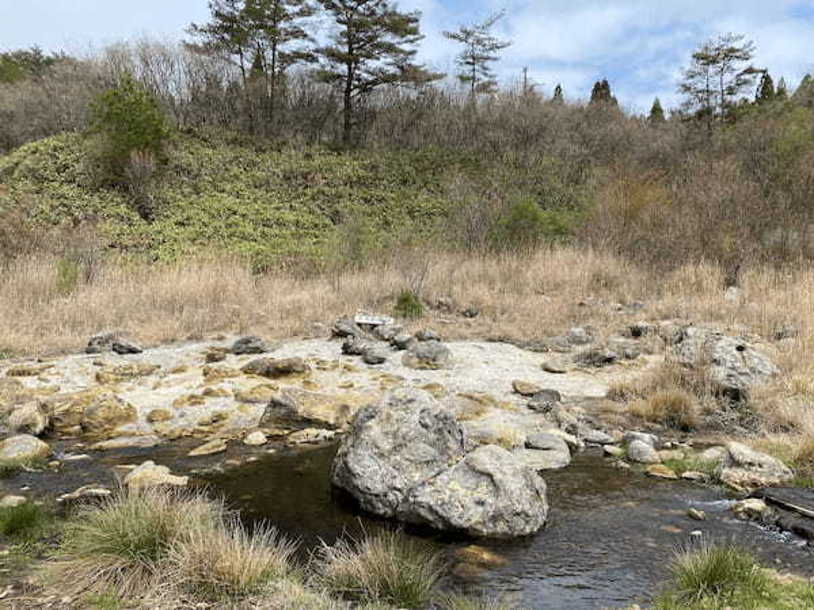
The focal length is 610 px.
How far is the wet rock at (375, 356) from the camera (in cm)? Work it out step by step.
Edges: (361, 355), (388, 355)
Physical size ≈ 36.7 cm
Size in the image = 388 - 361 = 27 px
Distance = focal length * physical size / size in the image = 610 * 36.7 / 27 = 829.1 cm
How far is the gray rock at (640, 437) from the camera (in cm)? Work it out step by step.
Edges: (622, 437), (658, 440)
Physical size ≈ 31.9 cm
Size in the image = sqrt((658 - 622)^2 + (440 - 437)^2) = 36 px
Distance = focal length * physical size / size in the image = 610 * 31.9 / 36 = 540.5 cm
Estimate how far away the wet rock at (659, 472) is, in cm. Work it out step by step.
Edges: (645, 469), (677, 475)
Physical size ≈ 25.6 cm
Size in the image = sqrt((677 - 645)^2 + (475 - 469)^2) = 33 px
Distance = focal length * physical size / size in the image = 610 * 25.6 / 33 = 473.2 cm
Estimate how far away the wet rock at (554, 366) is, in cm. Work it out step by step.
Edges: (540, 366), (568, 366)
Physical size ≈ 36.2 cm
Size in the image = 568 - 540 = 28 px
Distance = focal length * physical size / size in the image = 610 * 36.2 / 28 = 788.6 cm
